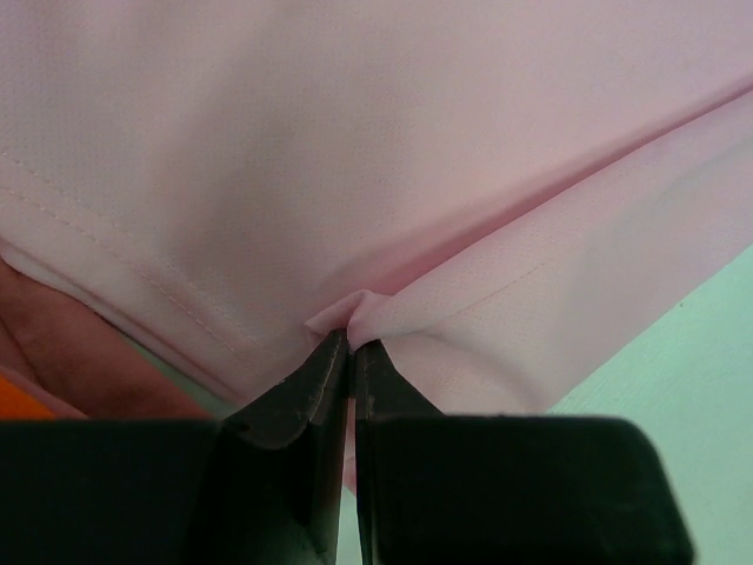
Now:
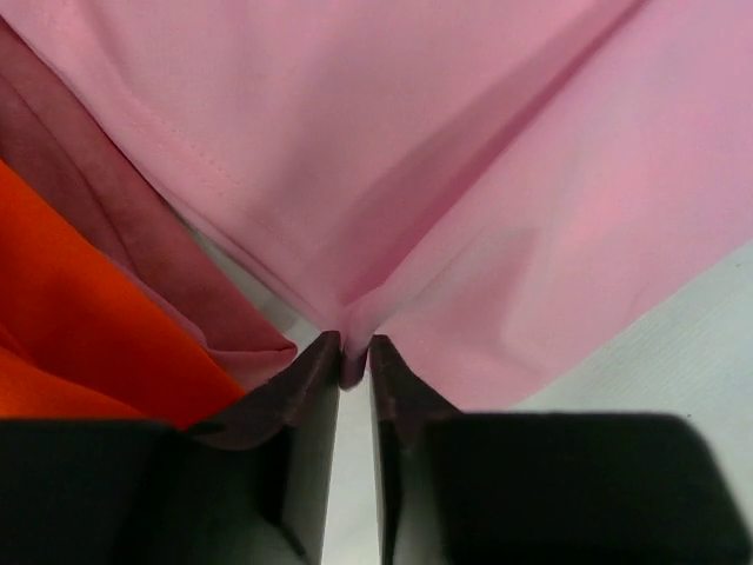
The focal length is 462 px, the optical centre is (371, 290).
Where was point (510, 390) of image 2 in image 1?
hidden
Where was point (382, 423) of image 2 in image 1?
on the gripper
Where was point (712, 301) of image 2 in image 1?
[661, 342]
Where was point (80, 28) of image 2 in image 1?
out of view
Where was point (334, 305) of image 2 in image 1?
hidden
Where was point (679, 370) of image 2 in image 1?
[639, 413]
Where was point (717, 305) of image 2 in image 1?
[666, 345]
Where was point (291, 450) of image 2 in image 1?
on the gripper
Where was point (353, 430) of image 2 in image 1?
hidden
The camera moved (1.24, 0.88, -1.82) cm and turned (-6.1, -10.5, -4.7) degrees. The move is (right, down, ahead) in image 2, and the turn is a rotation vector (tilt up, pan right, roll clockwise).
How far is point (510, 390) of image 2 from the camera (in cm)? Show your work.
Match in image 1: hidden, so can't triangulate
Depth by eye ~ 19.4 cm
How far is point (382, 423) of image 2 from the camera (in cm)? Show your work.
Match in image 1: it moves with the camera, so can't triangulate
Depth by eye ~ 7.7 cm
